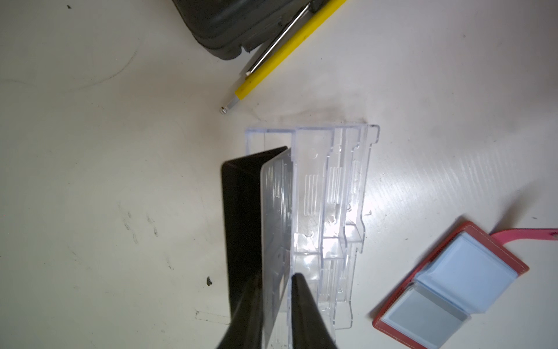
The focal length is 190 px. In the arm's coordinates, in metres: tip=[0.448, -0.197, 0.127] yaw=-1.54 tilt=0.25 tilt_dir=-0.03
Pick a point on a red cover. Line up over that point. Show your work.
Red cover: at (468, 227)
Going straight down, the gripper lands at: (276, 202)
Offset right in the image ≈ 0.203 m
Offset up in the image ≈ -0.028 m
Image right, in the arm's axes = (cos(yaw), sin(yaw)) = (cos(-1.54), sin(-1.54)) = (0.031, -1.000)
Image up, in the arm's axes = (-sin(yaw), cos(yaw)) = (1.000, 0.031)
Move = offset right × image right + offset up × image up = 0.203 × (0.031, -1.000) + (-0.028) × (1.000, 0.031) = (-0.022, -0.204) m
Goal = tip + move = (0.448, -0.197) + (-0.022, -0.204) = (0.426, -0.401) m
Length of the move = √((-0.022)² + (-0.204)²) = 0.205 m
Lined up to begin with (within 0.02 m)? 0.205 ≥ 0.02, so no
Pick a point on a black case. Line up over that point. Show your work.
Black case: at (227, 24)
Going straight down, the gripper lands at: (276, 202)
Offset right in the image ≈ -0.028 m
Offset up in the image ≈ 0.124 m
Image right, in the arm's axes = (cos(yaw), sin(yaw)) = (cos(-1.54), sin(-1.54)) = (0.031, -1.000)
Image up, in the arm's axes = (-sin(yaw), cos(yaw)) = (1.000, 0.031)
Move = offset right × image right + offset up × image up = -0.028 × (0.031, -1.000) + 0.124 × (1.000, 0.031) = (0.123, 0.032) m
Goal = tip + move = (0.448, -0.197) + (0.123, 0.032) = (0.571, -0.165) m
Length of the move = √(0.123² + 0.032²) = 0.127 m
Lined up to begin with (within 0.02 m)? 0.127 ≥ 0.02, so no
